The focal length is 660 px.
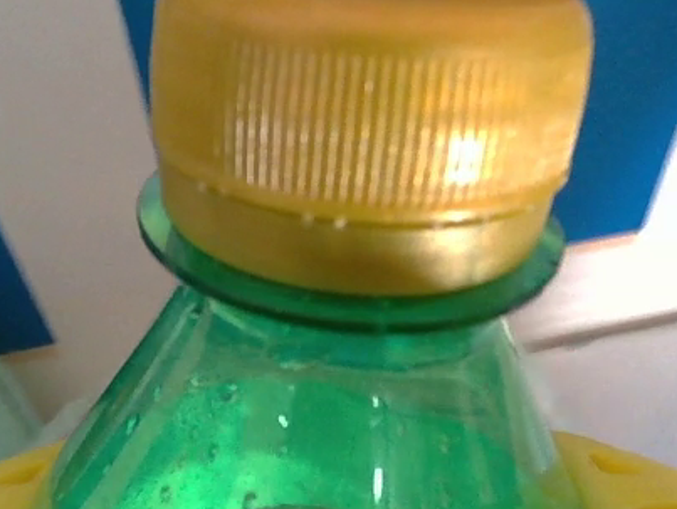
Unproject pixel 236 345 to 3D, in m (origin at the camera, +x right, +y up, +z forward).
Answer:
(-0.012, -0.010, 0.075)

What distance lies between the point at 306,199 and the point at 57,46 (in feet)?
1.238

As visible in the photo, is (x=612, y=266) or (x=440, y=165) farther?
(x=612, y=266)

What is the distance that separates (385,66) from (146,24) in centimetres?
36.7

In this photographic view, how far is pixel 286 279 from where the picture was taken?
0.073m

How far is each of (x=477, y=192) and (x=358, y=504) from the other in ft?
0.115

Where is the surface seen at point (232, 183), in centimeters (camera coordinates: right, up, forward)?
(-1.2, 0.8, 7.2)

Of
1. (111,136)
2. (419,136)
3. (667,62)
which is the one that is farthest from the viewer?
(667,62)

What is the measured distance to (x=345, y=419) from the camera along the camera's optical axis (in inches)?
2.80

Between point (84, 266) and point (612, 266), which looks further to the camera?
point (612, 266)

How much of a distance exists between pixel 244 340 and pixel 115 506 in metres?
0.022

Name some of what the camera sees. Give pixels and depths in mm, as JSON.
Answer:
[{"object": "yellow ribbed cap", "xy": [368, 115], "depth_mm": 67}, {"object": "green plastic bottle", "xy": [318, 484], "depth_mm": 69}]

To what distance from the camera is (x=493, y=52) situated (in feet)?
0.226

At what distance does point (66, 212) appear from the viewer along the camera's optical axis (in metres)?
0.468

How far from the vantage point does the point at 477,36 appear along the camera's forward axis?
69 millimetres

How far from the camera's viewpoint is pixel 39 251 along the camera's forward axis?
0.485 meters

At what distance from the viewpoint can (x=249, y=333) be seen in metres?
0.075

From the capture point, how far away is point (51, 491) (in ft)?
0.241
